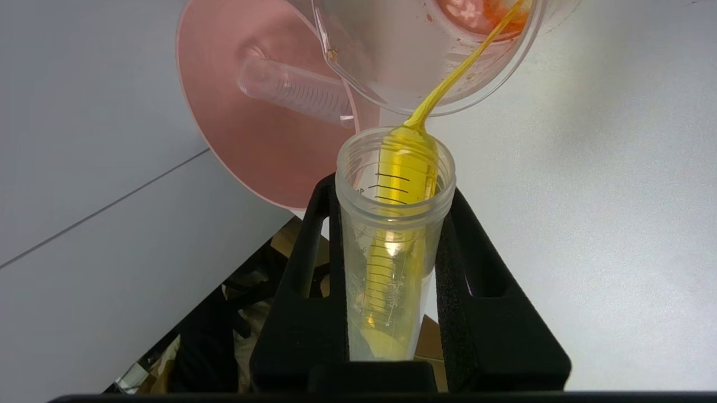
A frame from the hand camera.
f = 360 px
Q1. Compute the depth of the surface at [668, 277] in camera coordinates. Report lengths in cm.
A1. That's 23.2 cm.

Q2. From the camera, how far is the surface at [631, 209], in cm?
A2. Somewhere near 22.1 cm.

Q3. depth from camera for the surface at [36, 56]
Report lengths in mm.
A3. Maybe 225 mm.

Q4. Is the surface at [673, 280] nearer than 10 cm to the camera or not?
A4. no

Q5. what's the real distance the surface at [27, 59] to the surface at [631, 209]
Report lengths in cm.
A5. Around 38.6 cm.

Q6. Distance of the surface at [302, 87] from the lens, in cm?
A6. It's about 24.4 cm away.

